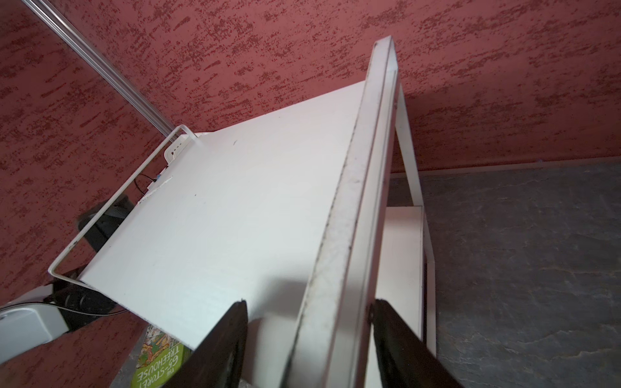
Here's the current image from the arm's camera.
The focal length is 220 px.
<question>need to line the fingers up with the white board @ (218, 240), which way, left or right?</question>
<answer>Left, I think.</answer>
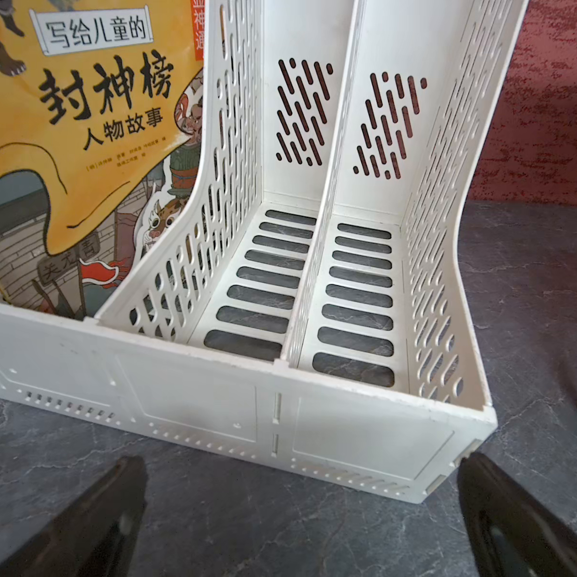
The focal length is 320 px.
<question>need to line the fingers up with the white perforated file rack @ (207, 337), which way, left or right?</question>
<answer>Left, I think.</answer>
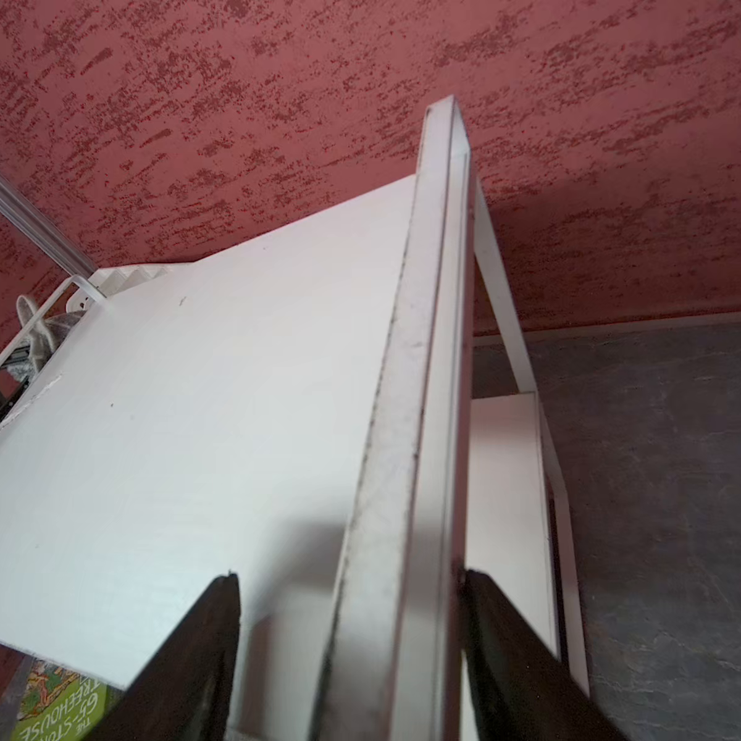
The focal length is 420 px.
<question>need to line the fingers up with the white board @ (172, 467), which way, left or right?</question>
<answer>Left, I think.</answer>
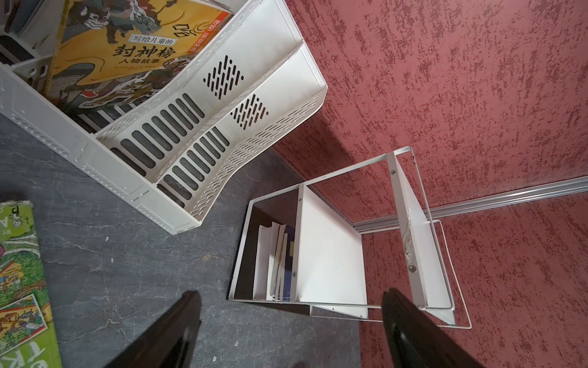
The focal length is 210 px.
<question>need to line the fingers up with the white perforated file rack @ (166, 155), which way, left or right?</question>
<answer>Left, I think.</answer>
